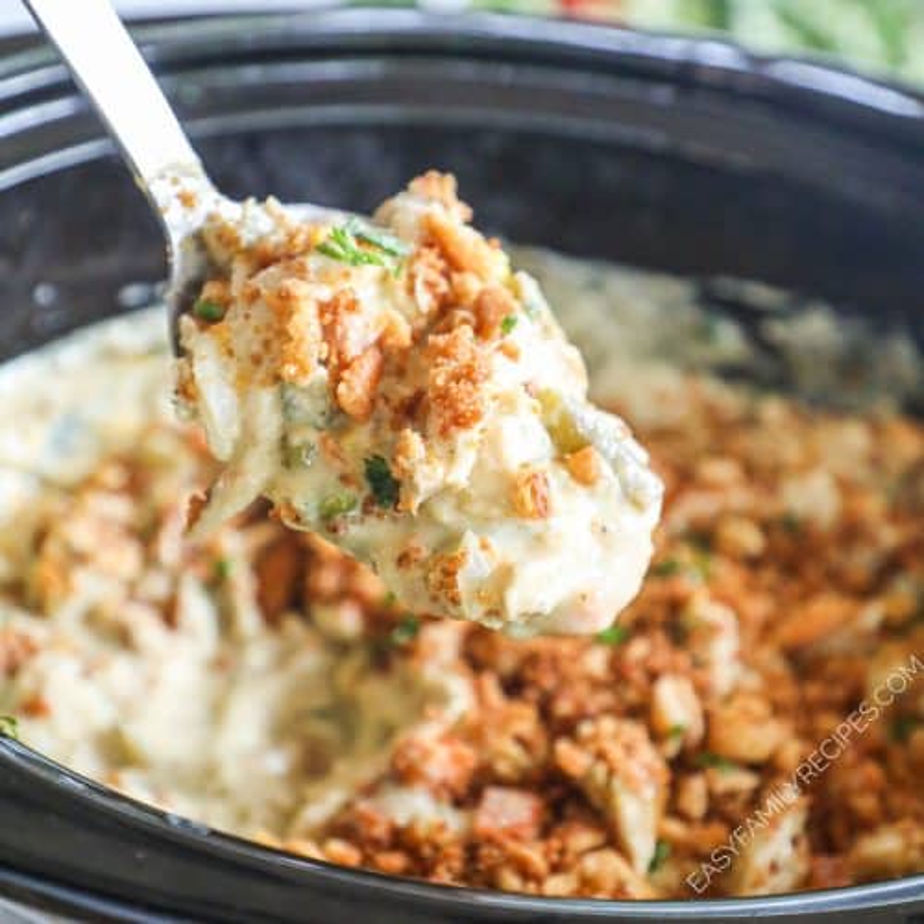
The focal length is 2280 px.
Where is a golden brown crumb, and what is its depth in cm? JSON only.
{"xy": [455, 379], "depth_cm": 36.1}
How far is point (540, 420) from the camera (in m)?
0.374
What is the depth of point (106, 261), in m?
0.485
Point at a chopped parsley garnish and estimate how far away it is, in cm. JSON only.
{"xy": [363, 246], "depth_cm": 37.9}
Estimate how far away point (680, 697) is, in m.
0.436
